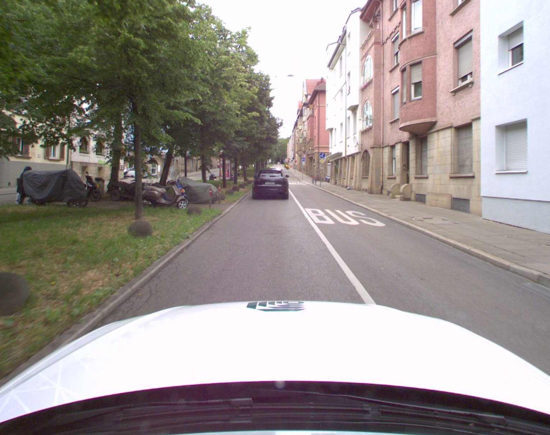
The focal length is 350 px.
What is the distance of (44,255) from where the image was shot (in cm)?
538

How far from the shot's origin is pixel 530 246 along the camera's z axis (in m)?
7.40

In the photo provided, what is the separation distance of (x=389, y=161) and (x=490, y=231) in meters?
13.4

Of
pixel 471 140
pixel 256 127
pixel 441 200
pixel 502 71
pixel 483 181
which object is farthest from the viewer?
pixel 256 127

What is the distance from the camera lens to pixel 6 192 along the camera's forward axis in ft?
68.5

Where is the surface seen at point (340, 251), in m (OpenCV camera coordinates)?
(1.24, 0.60, 6.75)

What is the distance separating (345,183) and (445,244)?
23870 millimetres

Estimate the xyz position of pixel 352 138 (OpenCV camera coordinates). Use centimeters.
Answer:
(648, -649, 2860)

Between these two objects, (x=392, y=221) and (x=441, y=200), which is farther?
(x=441, y=200)

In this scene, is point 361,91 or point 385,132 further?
point 361,91

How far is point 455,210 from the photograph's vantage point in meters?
13.6

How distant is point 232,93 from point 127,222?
9.64 meters

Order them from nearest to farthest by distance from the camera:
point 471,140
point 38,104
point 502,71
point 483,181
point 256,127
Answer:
point 38,104
point 502,71
point 483,181
point 471,140
point 256,127

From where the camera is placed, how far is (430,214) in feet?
40.8

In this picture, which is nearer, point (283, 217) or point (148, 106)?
point (148, 106)

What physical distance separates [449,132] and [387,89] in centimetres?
905

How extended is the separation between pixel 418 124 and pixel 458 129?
250 cm

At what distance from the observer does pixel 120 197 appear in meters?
16.1

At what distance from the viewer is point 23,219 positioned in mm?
9292

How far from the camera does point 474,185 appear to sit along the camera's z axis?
495 inches

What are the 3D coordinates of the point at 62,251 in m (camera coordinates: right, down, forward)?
(-3.46, 0.52, 5.80)

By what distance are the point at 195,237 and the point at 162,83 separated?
4.01m

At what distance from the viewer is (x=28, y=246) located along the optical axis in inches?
222
